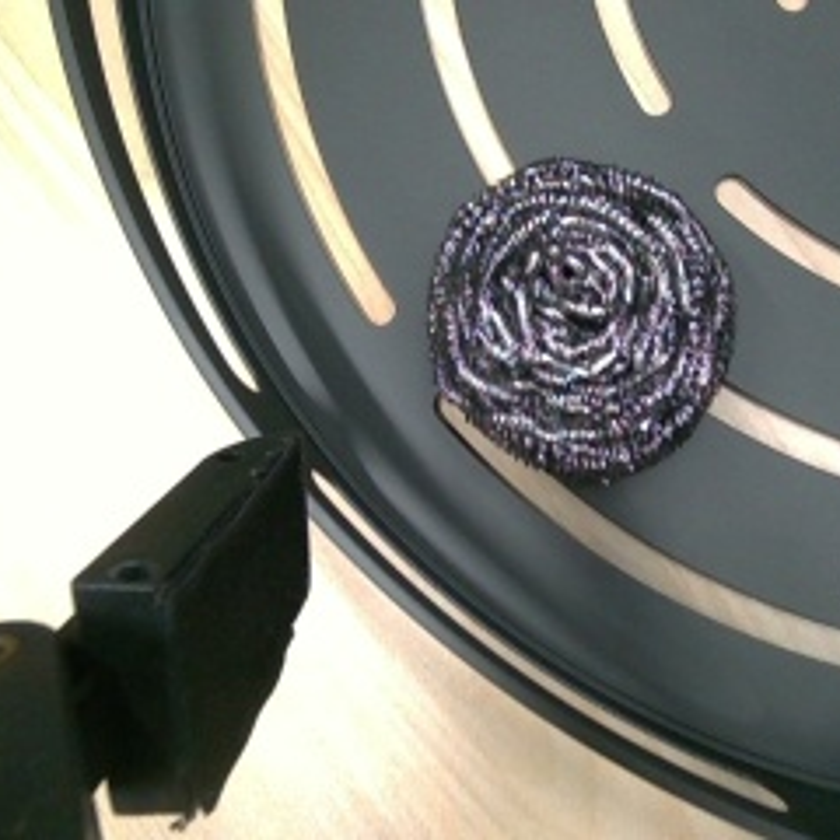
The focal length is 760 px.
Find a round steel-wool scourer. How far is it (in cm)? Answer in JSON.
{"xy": [582, 288], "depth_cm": 13.8}
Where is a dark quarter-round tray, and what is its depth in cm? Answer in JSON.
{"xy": [638, 596], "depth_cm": 17.2}
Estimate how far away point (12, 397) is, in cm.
18.0
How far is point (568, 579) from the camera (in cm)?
17.3
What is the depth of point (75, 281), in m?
0.18
